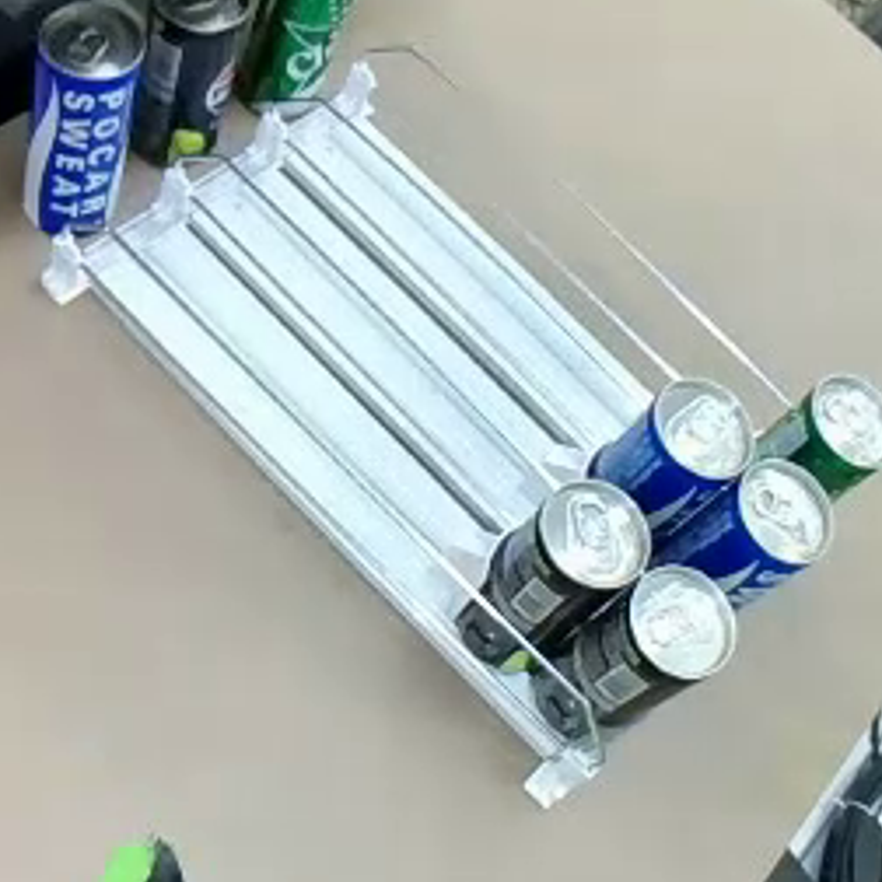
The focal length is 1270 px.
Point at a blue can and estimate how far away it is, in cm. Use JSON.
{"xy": [677, 456], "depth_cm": 55.5}
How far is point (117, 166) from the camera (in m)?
0.64
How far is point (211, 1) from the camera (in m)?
0.62
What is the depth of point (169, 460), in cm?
63.1
